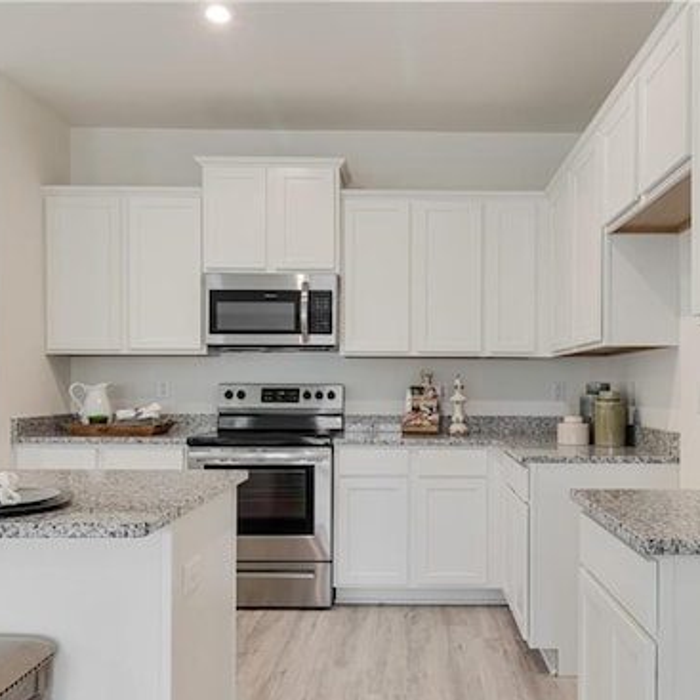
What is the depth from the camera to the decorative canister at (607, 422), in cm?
361.3
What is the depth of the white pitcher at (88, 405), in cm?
423.4
